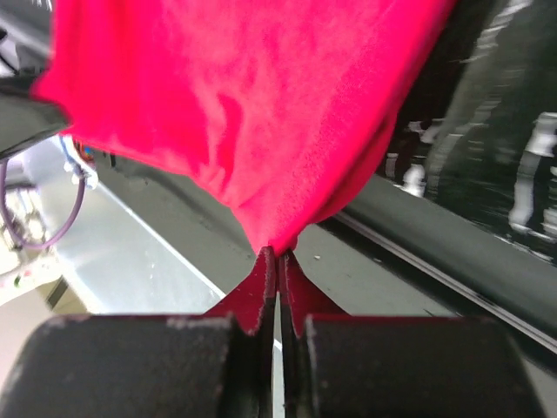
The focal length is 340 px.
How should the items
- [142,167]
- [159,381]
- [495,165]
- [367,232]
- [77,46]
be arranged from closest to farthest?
1. [159,381]
2. [495,165]
3. [367,232]
4. [77,46]
5. [142,167]

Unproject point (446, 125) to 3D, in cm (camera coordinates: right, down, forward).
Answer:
(6.4, -3.4, 13.1)

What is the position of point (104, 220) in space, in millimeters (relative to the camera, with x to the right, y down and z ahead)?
(-230, 10, 441)

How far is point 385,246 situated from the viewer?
0.171 meters

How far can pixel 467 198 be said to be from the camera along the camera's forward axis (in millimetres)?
136

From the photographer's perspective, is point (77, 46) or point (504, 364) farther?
point (77, 46)

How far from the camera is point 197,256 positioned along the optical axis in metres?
0.301

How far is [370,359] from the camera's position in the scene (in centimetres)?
3.1

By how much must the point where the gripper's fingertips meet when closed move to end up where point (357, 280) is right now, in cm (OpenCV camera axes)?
(4.4, 1.9, 4.0)

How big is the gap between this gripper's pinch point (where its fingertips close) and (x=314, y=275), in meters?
0.069

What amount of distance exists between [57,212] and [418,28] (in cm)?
66.7

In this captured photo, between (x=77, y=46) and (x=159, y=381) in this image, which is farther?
(x=77, y=46)

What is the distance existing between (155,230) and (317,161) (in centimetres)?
25.1

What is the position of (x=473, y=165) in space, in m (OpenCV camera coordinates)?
(0.074, -0.018, 0.130)

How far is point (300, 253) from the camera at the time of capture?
0.697ft

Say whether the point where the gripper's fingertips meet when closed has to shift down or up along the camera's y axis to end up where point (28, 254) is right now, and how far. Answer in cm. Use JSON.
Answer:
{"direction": "down", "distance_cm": 6.9}

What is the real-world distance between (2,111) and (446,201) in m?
0.230

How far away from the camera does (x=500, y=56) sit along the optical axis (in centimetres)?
11.2

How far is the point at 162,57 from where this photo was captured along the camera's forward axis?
0.680 ft

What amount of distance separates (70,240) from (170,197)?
0.429m

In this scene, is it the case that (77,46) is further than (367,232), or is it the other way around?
(77,46)

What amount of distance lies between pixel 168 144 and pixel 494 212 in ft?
0.579

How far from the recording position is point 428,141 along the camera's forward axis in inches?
5.44

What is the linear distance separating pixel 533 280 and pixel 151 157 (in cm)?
20.9

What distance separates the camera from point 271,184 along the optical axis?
0.176 m

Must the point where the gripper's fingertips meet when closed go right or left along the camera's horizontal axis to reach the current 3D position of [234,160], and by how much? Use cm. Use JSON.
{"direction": "left", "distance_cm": 2.5}

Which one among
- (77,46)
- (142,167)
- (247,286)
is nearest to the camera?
(247,286)
